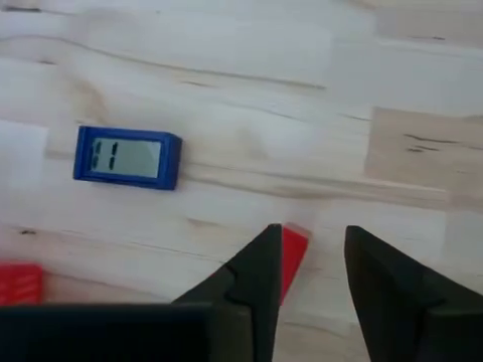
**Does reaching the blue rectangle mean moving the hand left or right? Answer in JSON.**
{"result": "left"}

